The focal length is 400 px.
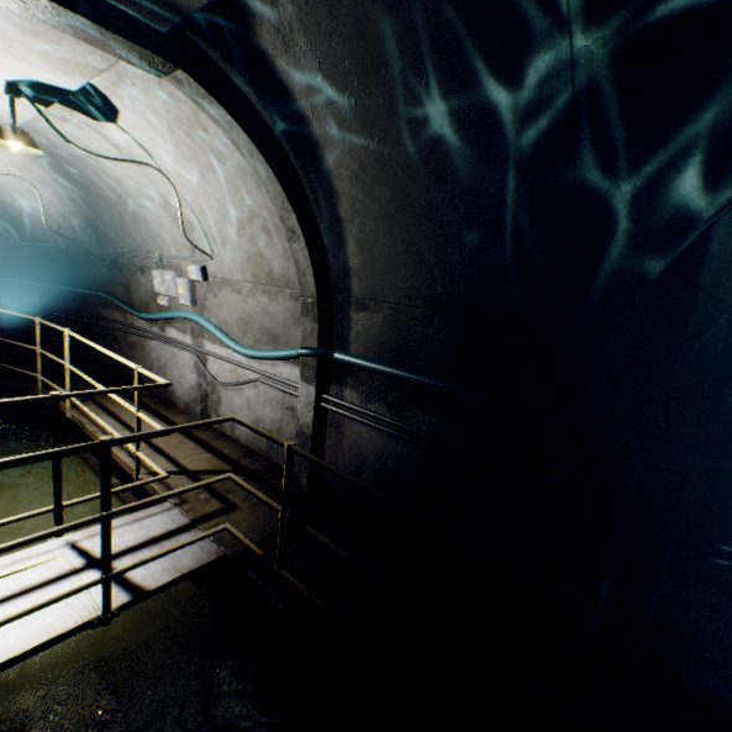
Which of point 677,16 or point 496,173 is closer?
point 677,16

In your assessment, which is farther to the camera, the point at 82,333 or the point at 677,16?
the point at 82,333

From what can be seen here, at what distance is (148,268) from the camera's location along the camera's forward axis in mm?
6756

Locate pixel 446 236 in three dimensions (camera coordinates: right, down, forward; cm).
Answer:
(61, -99, 300)

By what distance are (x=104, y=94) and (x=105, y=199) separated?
3.11 meters

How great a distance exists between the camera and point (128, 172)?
5123 millimetres

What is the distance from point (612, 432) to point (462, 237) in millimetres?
1677

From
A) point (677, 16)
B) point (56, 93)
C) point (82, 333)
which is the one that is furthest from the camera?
point (82, 333)

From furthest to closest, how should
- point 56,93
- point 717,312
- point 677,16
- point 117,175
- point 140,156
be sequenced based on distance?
point 117,175 → point 140,156 → point 56,93 → point 717,312 → point 677,16

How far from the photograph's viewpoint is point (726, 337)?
92.2 inches

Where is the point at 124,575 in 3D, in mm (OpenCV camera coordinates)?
(-1856, 1607, 3034)

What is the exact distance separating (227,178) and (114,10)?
1840 millimetres

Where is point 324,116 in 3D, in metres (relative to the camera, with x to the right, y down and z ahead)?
(-0.30, -1.78, 2.81)

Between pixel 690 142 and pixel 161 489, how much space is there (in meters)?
5.00

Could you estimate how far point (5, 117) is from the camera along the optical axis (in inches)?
176

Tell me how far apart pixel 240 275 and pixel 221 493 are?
2.67 meters

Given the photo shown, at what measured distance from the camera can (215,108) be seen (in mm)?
2890

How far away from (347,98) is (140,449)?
4.05 metres

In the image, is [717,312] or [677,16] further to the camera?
[717,312]

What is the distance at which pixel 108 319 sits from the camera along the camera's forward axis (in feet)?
25.4

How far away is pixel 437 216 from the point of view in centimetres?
294

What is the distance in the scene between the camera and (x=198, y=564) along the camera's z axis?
3.24m

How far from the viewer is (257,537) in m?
3.64
